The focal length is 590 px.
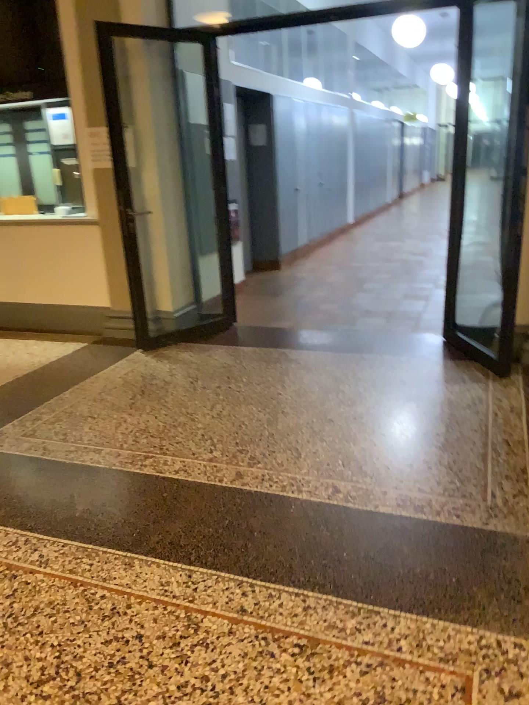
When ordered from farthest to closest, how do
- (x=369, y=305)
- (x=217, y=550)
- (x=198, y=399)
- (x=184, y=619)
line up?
(x=369, y=305)
(x=198, y=399)
(x=217, y=550)
(x=184, y=619)

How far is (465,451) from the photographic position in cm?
282

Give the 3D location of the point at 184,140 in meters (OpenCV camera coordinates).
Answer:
(-0.65, -1.69, 4.86)

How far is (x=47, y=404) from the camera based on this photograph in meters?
3.61

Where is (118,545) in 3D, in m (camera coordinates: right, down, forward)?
(-0.55, 0.76, 2.22)

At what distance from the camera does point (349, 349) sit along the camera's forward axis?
422 cm

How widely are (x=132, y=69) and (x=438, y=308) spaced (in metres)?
2.97

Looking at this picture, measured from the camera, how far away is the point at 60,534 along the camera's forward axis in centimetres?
232

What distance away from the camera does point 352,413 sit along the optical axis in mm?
3291

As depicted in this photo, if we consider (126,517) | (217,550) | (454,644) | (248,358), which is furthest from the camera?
(248,358)

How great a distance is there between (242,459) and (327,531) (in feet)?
2.33

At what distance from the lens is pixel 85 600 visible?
196 centimetres

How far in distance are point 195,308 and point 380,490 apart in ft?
9.18

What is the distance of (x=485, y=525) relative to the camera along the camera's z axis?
2238 millimetres

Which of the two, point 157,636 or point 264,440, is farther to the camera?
point 264,440

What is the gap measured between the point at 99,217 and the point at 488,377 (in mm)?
3229

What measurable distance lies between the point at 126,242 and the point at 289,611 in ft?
11.2

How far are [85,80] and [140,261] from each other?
57.0 inches

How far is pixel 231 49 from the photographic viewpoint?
187 inches

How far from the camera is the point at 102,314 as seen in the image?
4910 millimetres

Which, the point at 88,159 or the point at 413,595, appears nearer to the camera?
the point at 413,595

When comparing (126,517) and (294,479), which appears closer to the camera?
(126,517)

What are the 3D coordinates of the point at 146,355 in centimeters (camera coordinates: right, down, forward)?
(-88, 8, 441)
